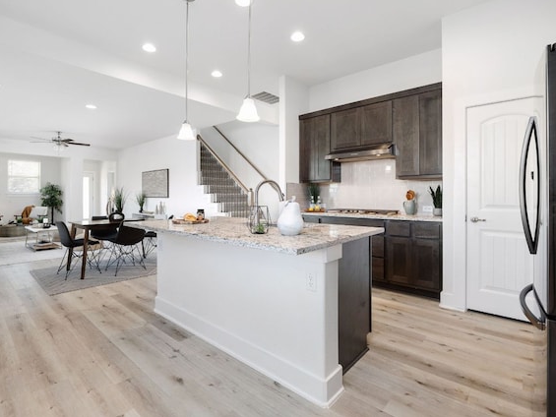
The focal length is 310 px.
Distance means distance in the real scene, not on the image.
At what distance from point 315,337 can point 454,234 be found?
87.0 inches

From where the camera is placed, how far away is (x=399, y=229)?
371 centimetres

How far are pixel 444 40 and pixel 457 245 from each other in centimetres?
217

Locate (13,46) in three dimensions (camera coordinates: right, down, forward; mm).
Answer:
(-2811, -1717, 3180)

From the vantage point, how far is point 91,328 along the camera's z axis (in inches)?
105

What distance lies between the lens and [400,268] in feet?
12.2

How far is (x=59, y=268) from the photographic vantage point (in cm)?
463

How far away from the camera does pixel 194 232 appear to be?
2.15 m

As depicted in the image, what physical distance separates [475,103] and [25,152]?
10581mm

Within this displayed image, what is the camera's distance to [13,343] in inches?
93.1

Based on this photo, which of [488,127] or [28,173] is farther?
[28,173]

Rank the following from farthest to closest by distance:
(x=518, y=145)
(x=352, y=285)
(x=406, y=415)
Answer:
(x=518, y=145), (x=352, y=285), (x=406, y=415)

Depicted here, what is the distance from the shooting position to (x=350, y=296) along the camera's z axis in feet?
7.15

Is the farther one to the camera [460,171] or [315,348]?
[460,171]

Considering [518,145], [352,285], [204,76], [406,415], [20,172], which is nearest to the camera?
[406,415]

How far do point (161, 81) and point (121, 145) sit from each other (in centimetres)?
577

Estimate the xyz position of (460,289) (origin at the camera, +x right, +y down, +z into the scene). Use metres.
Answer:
(1.84, 0.83, 3.24)

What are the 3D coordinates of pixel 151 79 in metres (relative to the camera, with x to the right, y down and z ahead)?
(-1.87, -1.90, 4.48)

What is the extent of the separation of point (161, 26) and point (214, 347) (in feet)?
11.0

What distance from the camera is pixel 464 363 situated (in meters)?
2.21

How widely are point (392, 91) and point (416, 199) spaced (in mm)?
1577

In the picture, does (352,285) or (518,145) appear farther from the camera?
(518,145)

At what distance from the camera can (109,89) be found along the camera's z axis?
177 inches
